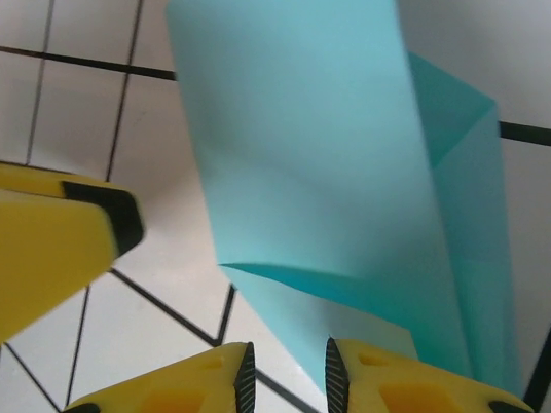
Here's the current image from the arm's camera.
Q: Find which of the spot at (40, 210) and the spot at (24, 180) lies farther from the camera.
A: Checking the spot at (40, 210) against the spot at (24, 180), the farther from the camera turns out to be the spot at (24, 180).
Q: From where the camera is, is the spot at (322, 338) the more distant one compared to the spot at (182, 101)?
A: No
Q: The spot at (40, 210) and the spot at (291, 288): distance? No need to be exact.
A: As the crow flies, the spot at (40, 210) to the spot at (291, 288) is 80mm.
Q: What's the camera depth reading for the spot at (291, 288)? No need to be exact.
A: The spot at (291, 288) has a depth from the camera of 135mm.
Q: Between the spot at (377, 332) and the spot at (147, 39), how much farther out is the latter? No need to be exact.
A: From the viewpoint, the spot at (147, 39) is farther than the spot at (377, 332) by approximately 85mm.
Q: The spot at (147, 39) from the spot at (322, 338), distance? No need to be exact.
A: A string stretched from the spot at (147, 39) to the spot at (322, 338) would measure 159mm.
Q: From the spot at (377, 332), how far is the spot at (182, 101)? No need to be exact.
A: The estimated distance from the spot at (182, 101) to the spot at (377, 332) is 123mm.
